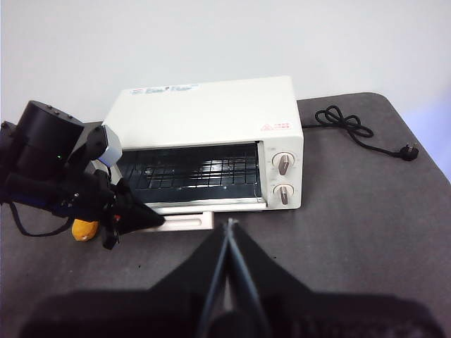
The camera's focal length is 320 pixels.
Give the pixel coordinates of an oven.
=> (208, 137)
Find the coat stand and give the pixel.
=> no coat stand in view
